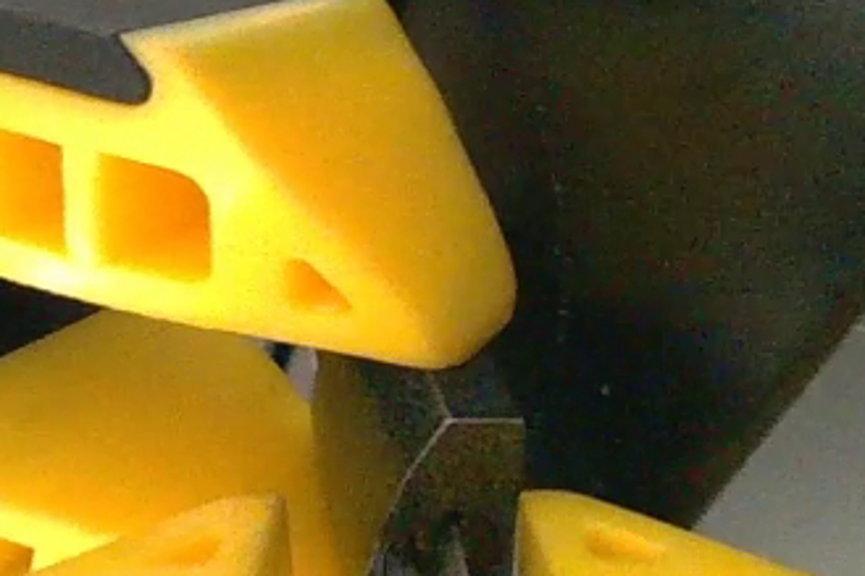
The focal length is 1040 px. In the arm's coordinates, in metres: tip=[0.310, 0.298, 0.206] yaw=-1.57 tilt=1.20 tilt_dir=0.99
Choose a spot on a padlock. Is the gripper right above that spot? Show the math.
Padlock: at (443, 477)
Going straight down, the gripper lands at: (398, 545)
Error right in the picture ≈ 0.008 m
Error up in the picture ≈ 0.008 m
Picture right, in the arm's axes = (cos(yaw), sin(yaw)) = (cos(-1.57), sin(-1.57)) = (0.001, -1.000)
Picture up, in the arm's axes = (-sin(yaw), cos(yaw)) = (1.000, 0.001)
Move = error right * picture right + error up * picture up = 0.008 * (0.001, -1.000) + 0.008 * (1.000, 0.001) = (0.008, -0.008) m
Target = tip + move = (0.310, 0.298) + (0.008, -0.008) = (0.318, 0.290) m
Length of the move = sqrt(0.008^2 + (-0.008)^2) = 0.011 m
Lined up (within 0.02 m)? 0.011 < 0.02, so yes
